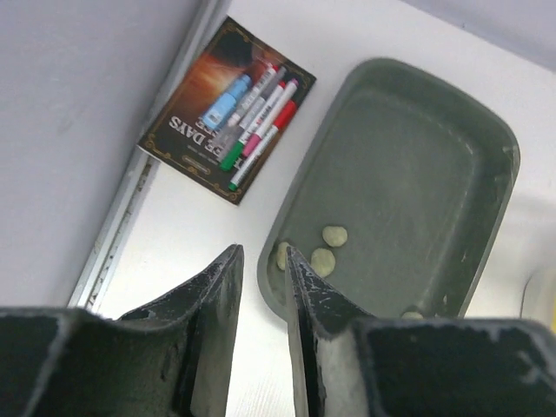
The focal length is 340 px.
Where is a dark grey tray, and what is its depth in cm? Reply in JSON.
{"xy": [410, 165], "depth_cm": 48.1}
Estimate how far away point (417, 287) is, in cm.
10.4
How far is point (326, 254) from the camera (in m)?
0.437
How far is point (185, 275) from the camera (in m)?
0.433
